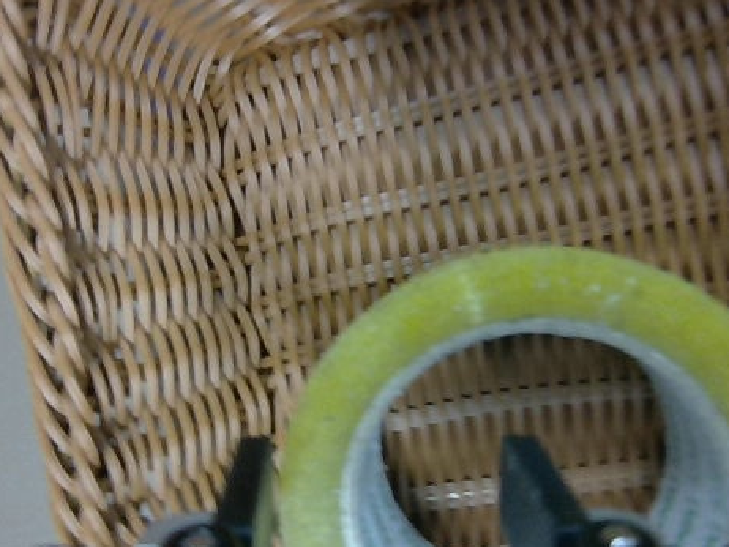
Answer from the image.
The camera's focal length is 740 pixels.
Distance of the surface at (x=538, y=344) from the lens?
21.9 cm.
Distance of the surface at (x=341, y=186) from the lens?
22.9 cm.
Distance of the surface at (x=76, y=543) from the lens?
17.9 cm.
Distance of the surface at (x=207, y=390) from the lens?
21.6 cm.
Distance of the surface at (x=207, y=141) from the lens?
23.6 cm.
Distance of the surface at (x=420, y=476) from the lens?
22.6 cm.
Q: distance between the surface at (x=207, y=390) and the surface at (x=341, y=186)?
7.4 cm.
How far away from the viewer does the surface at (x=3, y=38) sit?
17.2 cm.
